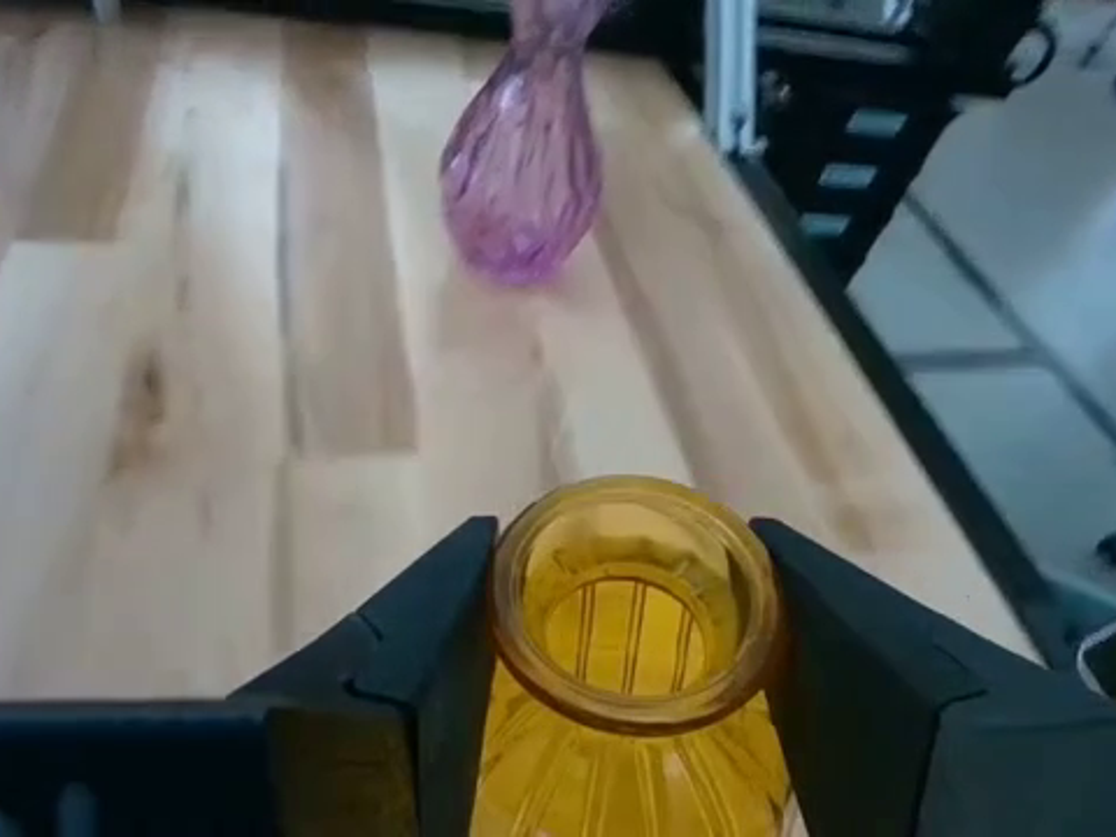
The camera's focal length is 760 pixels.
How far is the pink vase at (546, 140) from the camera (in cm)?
27.5
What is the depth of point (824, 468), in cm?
27.2
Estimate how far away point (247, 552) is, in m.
0.204
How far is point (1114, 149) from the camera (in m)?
3.037
